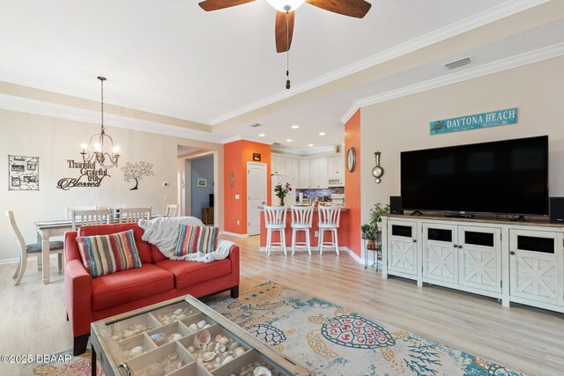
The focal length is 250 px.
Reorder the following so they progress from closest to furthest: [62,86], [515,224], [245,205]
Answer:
1. [515,224]
2. [62,86]
3. [245,205]

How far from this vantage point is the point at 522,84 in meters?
2.90

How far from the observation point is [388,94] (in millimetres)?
3945

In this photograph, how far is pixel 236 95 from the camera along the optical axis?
477 cm

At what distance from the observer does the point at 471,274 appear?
2.89 metres

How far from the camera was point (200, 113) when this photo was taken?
19.1 ft

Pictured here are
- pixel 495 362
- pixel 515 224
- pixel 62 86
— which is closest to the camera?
pixel 495 362

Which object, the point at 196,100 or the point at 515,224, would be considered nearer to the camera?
the point at 515,224

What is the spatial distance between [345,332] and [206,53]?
359 centimetres

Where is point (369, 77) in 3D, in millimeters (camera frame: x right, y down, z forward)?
(1223, -1536, 3518)

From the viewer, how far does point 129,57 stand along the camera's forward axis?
11.2 ft

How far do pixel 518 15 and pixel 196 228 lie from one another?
4072 mm

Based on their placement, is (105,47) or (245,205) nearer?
(105,47)

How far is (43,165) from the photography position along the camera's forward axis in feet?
15.1

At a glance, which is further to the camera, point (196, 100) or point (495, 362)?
point (196, 100)

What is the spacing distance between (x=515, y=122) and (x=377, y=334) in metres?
2.89

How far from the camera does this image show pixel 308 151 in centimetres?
937

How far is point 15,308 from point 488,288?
5.12 m

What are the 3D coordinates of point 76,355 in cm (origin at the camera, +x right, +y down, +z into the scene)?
(-158, 129, 194)

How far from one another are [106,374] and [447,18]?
4018 mm

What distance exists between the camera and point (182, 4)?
248cm

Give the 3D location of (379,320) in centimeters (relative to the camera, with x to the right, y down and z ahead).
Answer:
(93, 127, 241)

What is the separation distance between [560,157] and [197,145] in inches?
267
